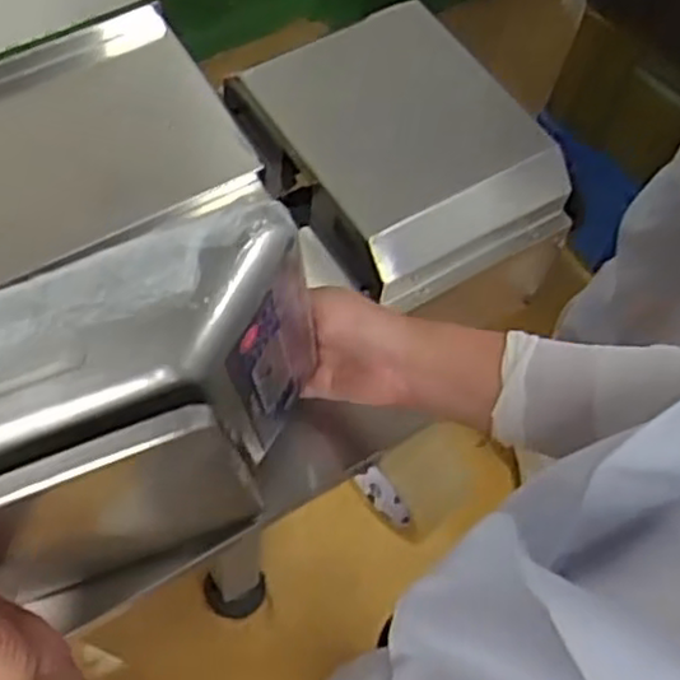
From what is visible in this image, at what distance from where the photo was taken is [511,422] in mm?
556

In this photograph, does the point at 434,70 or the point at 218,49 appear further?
the point at 218,49

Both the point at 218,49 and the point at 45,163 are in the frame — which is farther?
the point at 218,49

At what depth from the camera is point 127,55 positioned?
0.826 meters

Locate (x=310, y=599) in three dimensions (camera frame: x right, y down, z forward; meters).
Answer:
(-0.050, 0.411, 1.414)

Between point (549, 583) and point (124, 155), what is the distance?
0.615 metres

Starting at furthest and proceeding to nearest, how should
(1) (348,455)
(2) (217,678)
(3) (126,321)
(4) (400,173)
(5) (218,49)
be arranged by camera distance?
(5) (218,49), (2) (217,678), (4) (400,173), (1) (348,455), (3) (126,321)

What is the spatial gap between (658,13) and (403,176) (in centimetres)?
78.7

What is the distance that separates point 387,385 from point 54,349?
248 millimetres

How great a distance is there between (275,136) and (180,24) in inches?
52.62

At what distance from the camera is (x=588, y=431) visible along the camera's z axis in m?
0.551

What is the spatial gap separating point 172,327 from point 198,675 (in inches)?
42.92

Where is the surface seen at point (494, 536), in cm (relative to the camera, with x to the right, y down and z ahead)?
(6.6, 8.5, 39.4)

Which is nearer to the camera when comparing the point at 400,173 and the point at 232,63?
the point at 400,173

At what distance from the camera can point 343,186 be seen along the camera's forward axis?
72.9 cm

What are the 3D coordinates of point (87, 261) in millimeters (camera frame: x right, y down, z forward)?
(-127, -39, 430)

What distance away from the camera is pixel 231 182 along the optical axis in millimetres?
792

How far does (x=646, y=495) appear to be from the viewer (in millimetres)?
335

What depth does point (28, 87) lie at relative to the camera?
31.32 inches

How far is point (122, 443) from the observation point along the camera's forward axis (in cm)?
40.1

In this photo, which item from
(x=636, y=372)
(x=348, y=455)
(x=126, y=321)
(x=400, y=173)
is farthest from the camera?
(x=400, y=173)

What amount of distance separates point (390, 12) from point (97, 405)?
57.1 cm

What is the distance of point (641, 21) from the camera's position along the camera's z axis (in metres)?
1.338
